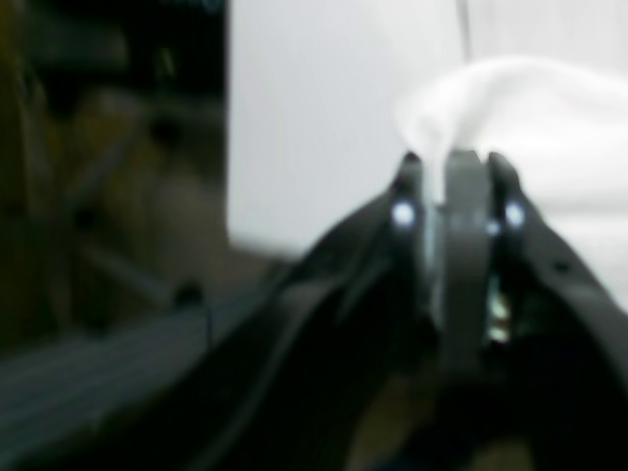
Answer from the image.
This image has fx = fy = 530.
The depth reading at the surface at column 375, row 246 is 9 centimetres.
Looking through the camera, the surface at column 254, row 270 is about 127 centimetres away.
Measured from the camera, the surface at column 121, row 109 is 98 centimetres away.
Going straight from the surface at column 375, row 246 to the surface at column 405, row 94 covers 18 centimetres.
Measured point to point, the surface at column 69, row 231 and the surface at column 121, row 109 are 61 centimetres apart.
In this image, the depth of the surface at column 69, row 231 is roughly 149 centimetres.
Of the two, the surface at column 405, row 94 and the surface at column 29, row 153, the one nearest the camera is the surface at column 405, row 94.
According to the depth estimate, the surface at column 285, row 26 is 29 centimetres from the camera.
